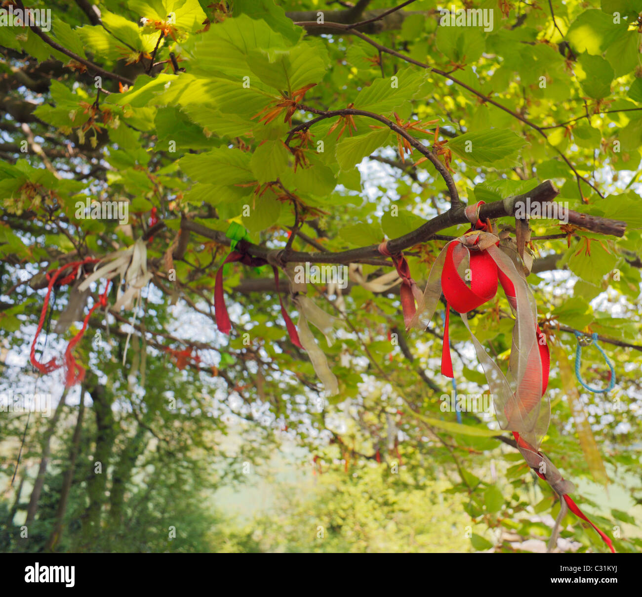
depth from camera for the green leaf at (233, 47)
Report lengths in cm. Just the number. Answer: 49.2
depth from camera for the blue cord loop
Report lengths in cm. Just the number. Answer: 75.4
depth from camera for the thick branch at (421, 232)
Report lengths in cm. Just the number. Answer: 52.6
